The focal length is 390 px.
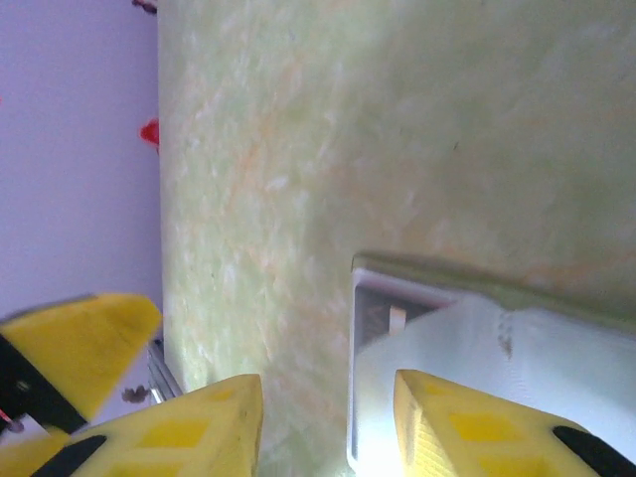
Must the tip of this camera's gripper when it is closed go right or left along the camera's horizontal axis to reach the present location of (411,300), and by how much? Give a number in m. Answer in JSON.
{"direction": "right", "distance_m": 0.033}

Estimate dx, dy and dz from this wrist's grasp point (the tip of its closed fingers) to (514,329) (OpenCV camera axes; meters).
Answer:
(0.062, -0.007, 0.033)

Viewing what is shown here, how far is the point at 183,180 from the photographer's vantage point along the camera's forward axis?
41.1cm

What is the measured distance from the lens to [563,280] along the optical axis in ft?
0.376

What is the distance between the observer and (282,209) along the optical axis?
0.245 meters

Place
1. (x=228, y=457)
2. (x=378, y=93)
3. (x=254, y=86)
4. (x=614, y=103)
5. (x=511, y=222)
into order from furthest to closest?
1. (x=254, y=86)
2. (x=378, y=93)
3. (x=511, y=222)
4. (x=614, y=103)
5. (x=228, y=457)

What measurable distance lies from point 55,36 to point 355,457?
1.854 feet

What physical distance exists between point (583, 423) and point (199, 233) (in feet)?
1.107

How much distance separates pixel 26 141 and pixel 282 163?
0.417m

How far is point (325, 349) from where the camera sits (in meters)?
0.217

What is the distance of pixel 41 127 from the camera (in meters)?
0.477

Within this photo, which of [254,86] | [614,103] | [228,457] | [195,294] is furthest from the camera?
[195,294]

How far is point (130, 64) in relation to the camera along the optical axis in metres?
0.518

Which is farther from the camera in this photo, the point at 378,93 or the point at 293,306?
the point at 293,306

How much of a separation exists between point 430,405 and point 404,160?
0.365ft

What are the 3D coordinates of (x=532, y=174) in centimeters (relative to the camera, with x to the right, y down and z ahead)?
(6.6, -2.0, 12.0)

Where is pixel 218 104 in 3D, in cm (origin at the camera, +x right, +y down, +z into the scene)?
(-8.5, -11.2, 32.0)

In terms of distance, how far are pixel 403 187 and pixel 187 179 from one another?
29.4 centimetres

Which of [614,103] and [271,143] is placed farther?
[271,143]

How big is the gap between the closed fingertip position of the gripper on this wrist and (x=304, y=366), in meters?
0.151

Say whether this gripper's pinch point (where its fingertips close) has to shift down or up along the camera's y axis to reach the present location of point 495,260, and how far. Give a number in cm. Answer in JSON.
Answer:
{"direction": "up", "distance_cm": 2.9}

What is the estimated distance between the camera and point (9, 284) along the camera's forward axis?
49.1 centimetres

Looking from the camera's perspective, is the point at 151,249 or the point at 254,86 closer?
the point at 254,86

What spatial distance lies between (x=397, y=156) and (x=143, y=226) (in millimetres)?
497

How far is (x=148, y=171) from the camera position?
556 millimetres

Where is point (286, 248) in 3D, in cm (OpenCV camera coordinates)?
(-2.1, 0.6, 24.5)

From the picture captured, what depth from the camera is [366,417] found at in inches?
7.43
